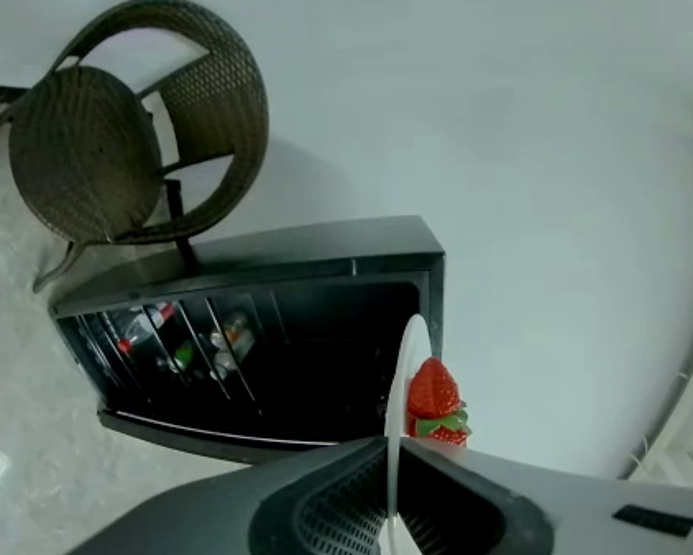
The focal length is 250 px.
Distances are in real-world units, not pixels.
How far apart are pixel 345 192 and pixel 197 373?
0.734 meters

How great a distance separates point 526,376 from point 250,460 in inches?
44.65

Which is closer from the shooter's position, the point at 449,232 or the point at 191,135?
the point at 191,135

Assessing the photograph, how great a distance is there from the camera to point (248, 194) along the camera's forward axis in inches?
36.79

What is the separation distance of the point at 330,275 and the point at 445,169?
2.224 feet

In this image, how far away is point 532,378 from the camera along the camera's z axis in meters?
0.881

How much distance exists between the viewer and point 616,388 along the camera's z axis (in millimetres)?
781

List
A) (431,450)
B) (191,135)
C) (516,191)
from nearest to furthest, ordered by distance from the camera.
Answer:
(431,450) < (191,135) < (516,191)

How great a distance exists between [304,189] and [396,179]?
32.2 centimetres

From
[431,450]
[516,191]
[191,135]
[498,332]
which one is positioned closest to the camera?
[431,450]

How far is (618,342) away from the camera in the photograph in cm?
73.6

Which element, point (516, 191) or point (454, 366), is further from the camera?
point (454, 366)

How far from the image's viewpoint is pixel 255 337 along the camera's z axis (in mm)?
758

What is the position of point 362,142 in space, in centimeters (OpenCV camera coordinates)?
(4.1, -45.9, 80.8)

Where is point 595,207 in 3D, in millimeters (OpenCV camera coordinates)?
(911, -311, 658)

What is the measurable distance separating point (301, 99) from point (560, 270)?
1.140m

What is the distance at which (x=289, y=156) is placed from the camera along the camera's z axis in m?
0.870

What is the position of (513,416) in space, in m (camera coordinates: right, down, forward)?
(0.837, 0.694, 0.952)

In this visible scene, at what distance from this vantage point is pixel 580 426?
2.891 feet

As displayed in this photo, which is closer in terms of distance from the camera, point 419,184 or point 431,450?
point 431,450

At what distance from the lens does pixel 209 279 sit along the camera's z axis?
354 mm

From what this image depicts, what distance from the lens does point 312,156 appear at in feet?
2.801

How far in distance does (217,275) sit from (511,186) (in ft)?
2.928
